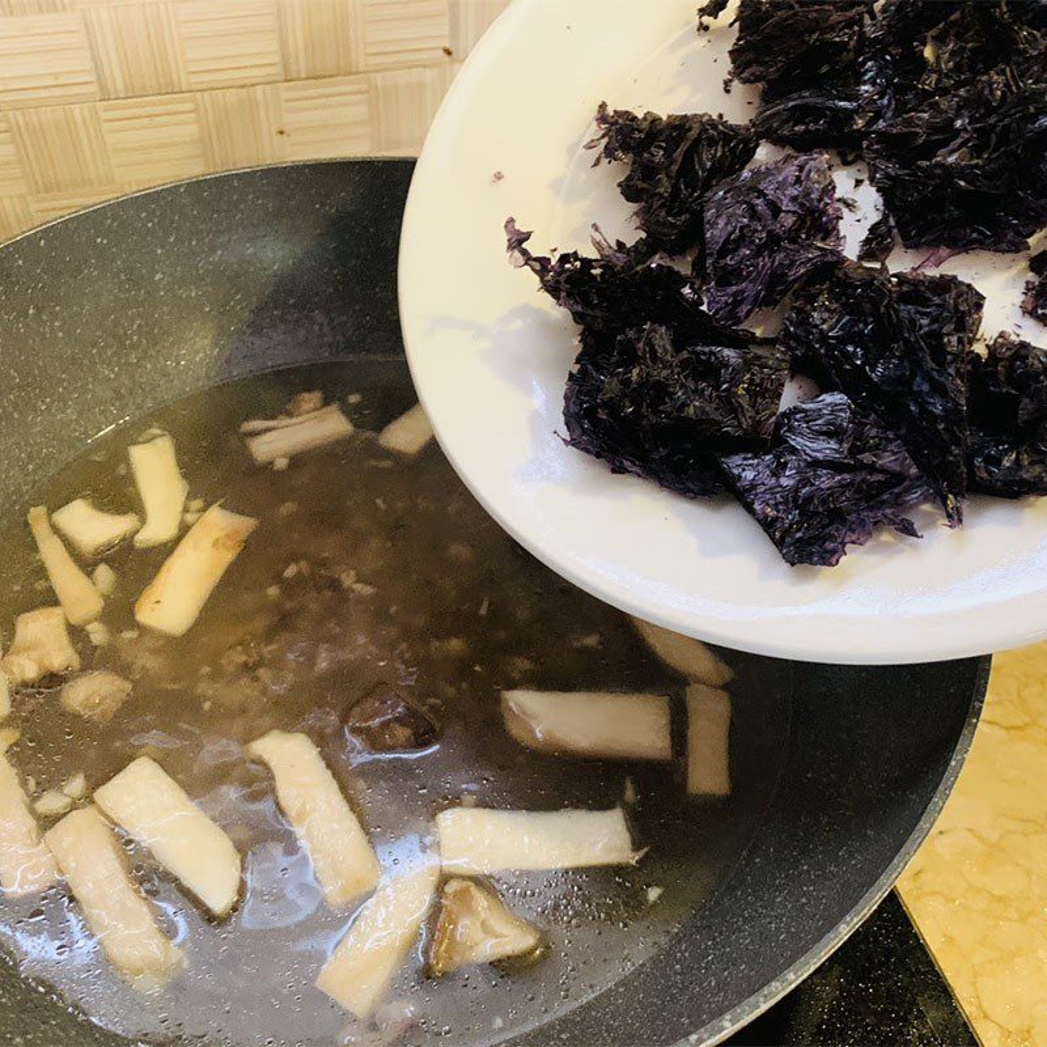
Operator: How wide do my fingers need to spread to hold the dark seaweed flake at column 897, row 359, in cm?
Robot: approximately 3.8 cm
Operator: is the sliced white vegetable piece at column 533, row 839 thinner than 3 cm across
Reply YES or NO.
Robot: YES
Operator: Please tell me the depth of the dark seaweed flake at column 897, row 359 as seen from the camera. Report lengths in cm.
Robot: approximately 36.0 cm
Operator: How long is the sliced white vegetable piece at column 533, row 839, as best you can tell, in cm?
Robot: approximately 4.8 cm
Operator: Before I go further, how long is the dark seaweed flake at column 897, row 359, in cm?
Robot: approximately 6.3 cm
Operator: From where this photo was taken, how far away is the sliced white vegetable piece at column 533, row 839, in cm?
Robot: approximately 40.0 cm
